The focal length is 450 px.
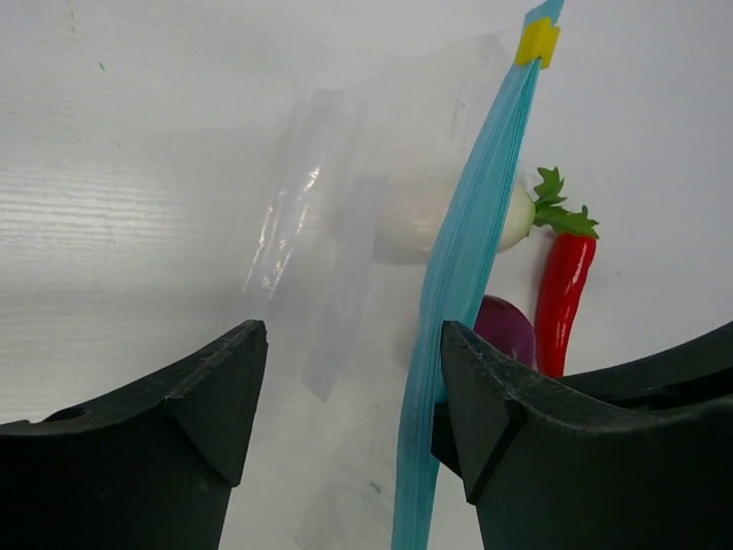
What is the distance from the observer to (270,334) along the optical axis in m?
0.294

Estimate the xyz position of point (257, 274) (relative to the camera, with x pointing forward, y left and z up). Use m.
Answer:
(0.289, 0.073, 0.005)

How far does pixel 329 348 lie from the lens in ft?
1.018

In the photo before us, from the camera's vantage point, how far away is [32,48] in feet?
0.780

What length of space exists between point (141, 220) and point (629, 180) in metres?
0.414

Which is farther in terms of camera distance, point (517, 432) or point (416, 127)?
point (416, 127)

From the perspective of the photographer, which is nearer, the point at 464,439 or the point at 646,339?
the point at 464,439

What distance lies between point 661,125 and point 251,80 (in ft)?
1.282

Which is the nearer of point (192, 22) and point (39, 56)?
point (39, 56)

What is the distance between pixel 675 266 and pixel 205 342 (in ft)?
1.471

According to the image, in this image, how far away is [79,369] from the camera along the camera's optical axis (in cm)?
25.3

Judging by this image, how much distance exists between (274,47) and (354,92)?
0.059 meters

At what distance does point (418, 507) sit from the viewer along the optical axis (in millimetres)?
164

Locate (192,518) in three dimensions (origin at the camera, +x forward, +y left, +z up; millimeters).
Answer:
(91, 36, -49)

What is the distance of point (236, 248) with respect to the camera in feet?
0.930

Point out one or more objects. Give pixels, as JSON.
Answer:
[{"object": "clear zip-top bag", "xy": [333, 264]}, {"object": "yellow slider", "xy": [537, 42]}]

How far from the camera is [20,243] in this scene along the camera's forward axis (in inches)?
9.42

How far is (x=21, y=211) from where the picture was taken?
23.9cm
